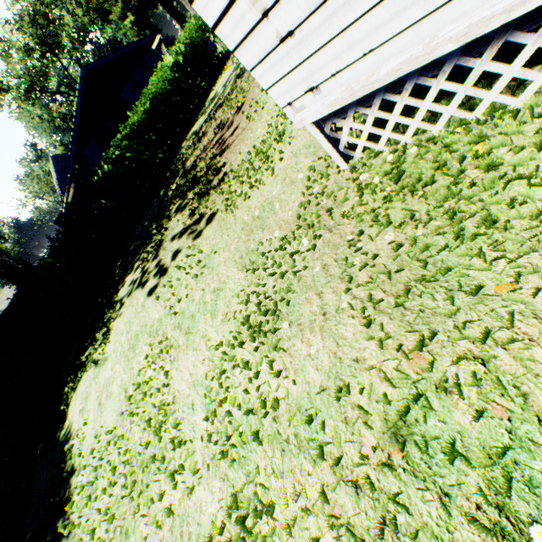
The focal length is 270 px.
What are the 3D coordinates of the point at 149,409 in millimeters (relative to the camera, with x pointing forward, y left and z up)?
(4266, 1913, -2179)

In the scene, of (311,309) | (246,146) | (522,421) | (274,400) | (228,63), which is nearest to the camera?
(522,421)

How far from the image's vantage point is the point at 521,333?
1565 mm

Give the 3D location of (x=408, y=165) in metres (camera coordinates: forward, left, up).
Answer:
(2.73, -1.39, 1.06)

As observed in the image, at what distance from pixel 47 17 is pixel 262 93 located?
4609 centimetres

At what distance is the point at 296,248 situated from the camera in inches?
136

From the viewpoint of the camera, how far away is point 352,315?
7.91 feet

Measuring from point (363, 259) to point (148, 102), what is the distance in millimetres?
14631

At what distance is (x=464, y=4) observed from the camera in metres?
1.73

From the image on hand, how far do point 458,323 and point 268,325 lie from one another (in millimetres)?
1836

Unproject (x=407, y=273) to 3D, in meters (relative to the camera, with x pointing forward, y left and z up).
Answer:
(2.25, -1.13, -0.02)

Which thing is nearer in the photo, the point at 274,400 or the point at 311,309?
the point at 274,400

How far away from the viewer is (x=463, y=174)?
227cm

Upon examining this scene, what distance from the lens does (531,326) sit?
1.53m

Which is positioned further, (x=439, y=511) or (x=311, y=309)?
(x=311, y=309)

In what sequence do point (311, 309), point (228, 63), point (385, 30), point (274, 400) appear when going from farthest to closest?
1. point (228, 63)
2. point (311, 309)
3. point (274, 400)
4. point (385, 30)

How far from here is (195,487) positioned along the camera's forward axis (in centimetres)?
301

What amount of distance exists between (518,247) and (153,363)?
4.96m

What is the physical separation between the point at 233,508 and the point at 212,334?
199cm

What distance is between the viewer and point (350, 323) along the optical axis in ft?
7.84

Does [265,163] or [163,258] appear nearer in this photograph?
[265,163]

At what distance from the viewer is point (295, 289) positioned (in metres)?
3.14

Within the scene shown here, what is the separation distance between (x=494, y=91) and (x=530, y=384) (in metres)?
2.22
